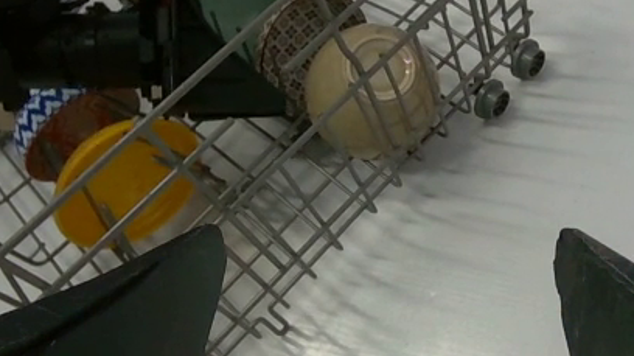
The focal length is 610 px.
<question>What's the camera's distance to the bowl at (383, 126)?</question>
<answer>Around 46.0 centimeters.</answer>
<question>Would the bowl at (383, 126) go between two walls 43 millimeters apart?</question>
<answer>no</answer>
